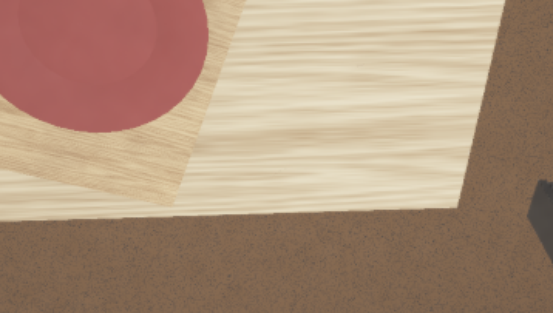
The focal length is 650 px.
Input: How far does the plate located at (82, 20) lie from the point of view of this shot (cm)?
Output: 48.5
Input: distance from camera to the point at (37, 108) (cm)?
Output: 51.7
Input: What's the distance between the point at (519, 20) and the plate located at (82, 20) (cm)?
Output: 119.6
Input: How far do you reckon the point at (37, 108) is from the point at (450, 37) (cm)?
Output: 33.4
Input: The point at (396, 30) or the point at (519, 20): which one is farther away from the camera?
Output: point at (519, 20)
